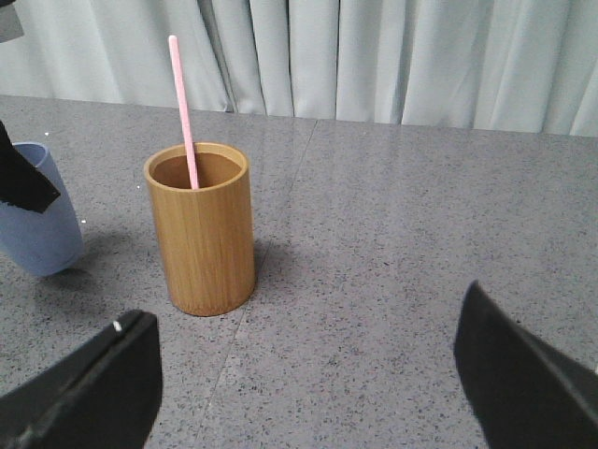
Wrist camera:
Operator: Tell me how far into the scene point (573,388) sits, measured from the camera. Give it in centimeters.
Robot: I'd estimate 7.4 centimeters.
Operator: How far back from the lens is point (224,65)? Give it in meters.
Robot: Point (224,65) sits about 0.760 meters away.
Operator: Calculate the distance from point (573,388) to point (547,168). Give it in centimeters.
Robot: Around 63.6 centimeters, point to point.
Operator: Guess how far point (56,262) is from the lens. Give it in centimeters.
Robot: About 40.8 centimeters from the camera.
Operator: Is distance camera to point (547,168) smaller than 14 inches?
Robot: No
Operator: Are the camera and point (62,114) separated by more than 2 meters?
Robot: No
